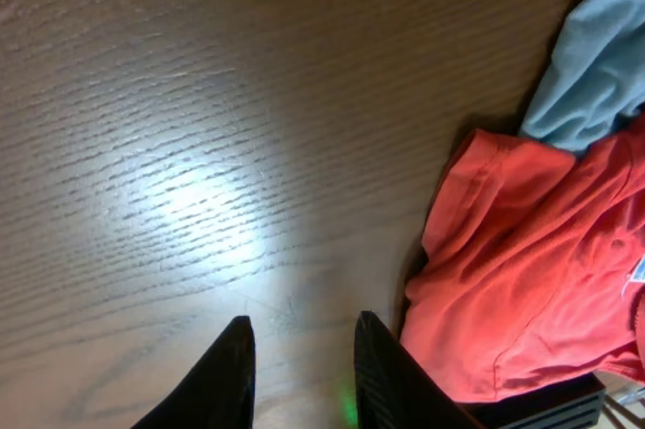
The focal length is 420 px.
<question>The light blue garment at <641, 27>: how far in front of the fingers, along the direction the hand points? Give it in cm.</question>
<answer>13.4 cm</answer>
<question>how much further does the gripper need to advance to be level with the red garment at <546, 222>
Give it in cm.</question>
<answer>11.5 cm</answer>
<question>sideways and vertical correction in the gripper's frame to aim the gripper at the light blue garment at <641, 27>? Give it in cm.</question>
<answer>15.5 cm to the right, 6.1 cm up</answer>
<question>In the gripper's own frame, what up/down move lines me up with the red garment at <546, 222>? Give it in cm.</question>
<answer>3.0 cm down</answer>
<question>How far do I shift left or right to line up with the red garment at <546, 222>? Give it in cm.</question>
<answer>12.3 cm to the right</answer>
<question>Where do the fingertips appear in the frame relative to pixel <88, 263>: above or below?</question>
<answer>below</answer>
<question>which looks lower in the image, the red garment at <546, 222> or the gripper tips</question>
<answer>the gripper tips</answer>
